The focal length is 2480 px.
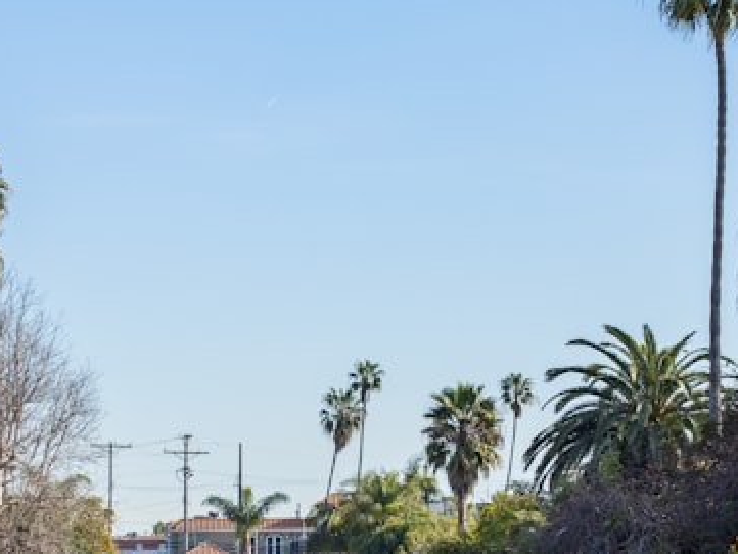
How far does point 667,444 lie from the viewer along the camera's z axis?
7321cm

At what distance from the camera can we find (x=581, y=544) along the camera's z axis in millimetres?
63130

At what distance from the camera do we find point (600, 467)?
74.6 metres

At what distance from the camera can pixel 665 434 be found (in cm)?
7354

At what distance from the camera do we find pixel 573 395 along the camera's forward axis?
77467 millimetres
